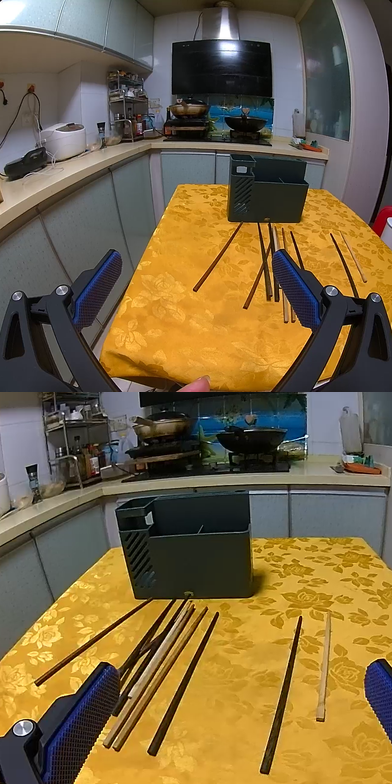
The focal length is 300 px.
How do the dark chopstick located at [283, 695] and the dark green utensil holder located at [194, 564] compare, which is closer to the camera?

the dark chopstick

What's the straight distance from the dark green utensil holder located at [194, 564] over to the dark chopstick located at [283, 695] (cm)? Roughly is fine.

25 cm

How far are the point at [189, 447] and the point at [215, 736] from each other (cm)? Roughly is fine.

133 cm

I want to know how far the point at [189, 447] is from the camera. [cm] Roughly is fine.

132 cm

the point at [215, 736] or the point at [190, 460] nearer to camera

the point at [215, 736]

